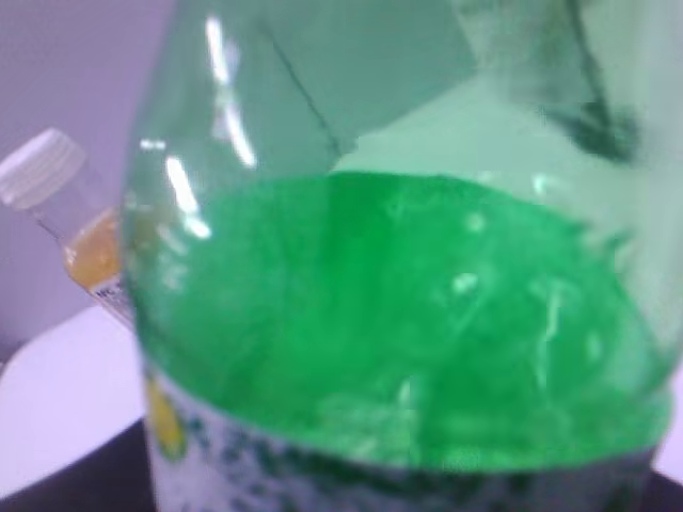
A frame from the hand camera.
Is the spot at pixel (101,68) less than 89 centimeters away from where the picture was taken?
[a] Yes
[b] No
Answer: a
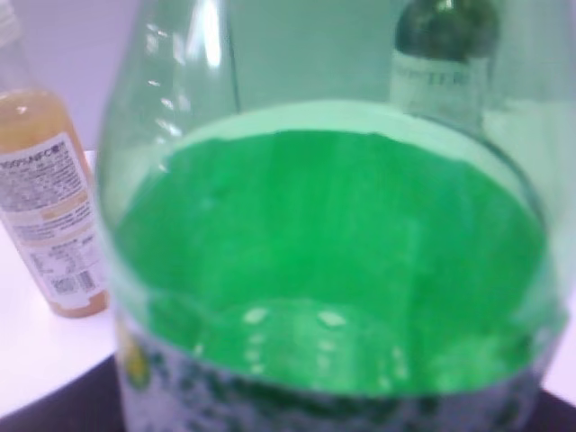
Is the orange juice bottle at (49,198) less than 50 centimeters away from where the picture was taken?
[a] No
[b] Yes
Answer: b
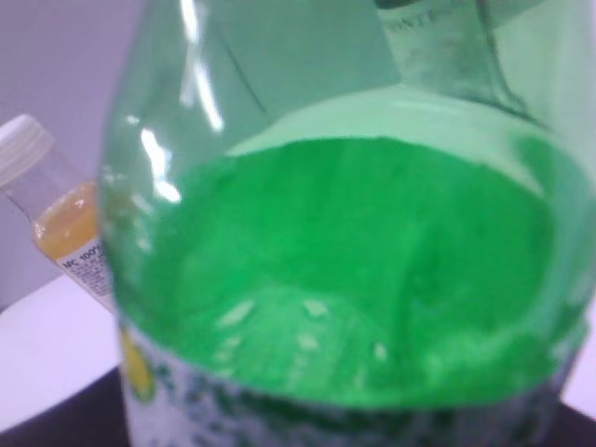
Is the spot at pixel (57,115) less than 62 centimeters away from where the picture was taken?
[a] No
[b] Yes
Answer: b
